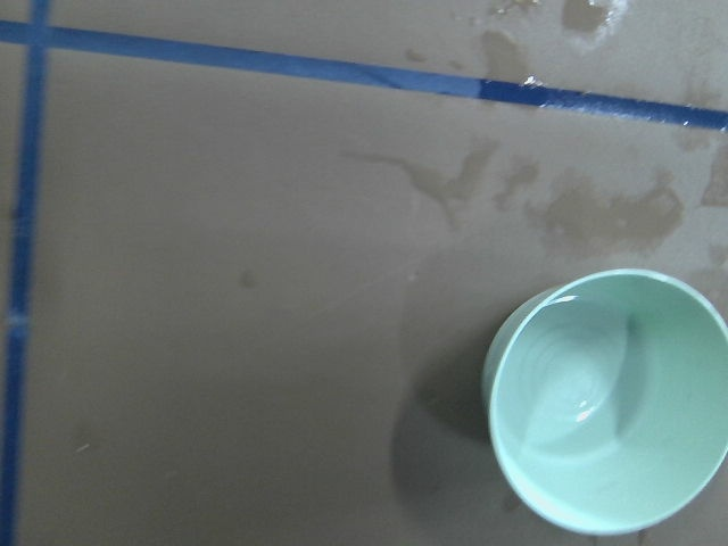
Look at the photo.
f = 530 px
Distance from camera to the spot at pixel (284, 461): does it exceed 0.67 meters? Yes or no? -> no
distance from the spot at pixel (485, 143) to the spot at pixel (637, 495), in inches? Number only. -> 7.2
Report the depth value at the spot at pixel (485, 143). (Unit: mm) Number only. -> 267
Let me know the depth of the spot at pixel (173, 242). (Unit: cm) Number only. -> 25.5
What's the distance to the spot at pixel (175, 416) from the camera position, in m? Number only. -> 0.260
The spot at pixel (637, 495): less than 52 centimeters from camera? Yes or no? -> yes
